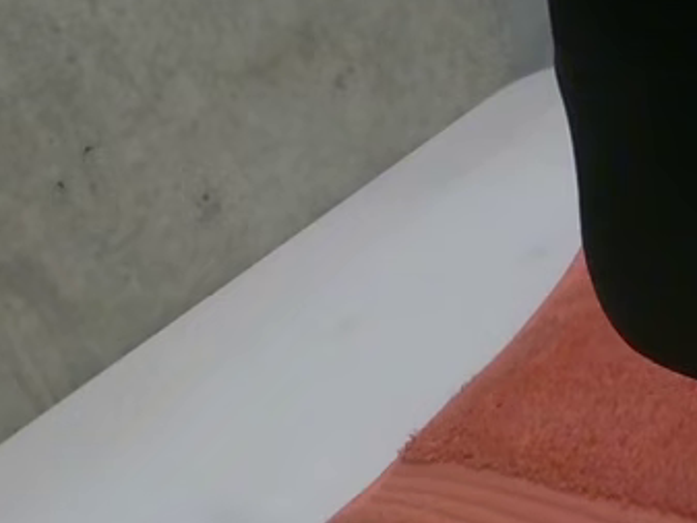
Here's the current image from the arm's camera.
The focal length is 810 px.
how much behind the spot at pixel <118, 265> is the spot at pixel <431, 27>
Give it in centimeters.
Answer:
About 22.9 cm.
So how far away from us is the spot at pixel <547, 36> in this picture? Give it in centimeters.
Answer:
About 102.9 cm.
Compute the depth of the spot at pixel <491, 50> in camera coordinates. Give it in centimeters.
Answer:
About 97.1 cm.
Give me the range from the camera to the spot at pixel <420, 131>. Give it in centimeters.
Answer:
About 89.9 cm.
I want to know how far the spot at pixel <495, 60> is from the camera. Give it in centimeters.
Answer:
About 97.4 cm.
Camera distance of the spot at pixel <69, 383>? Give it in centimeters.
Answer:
About 65.6 cm.
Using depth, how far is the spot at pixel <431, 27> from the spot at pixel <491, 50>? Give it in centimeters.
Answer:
About 9.4 cm.
